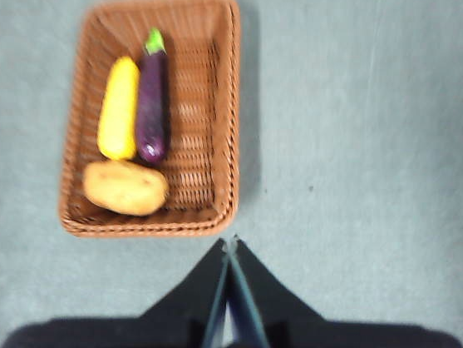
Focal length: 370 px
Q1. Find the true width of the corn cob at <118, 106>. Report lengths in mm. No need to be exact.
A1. 42

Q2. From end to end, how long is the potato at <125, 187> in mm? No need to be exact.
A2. 89

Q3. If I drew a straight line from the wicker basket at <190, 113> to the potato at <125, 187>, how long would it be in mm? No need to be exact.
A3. 133

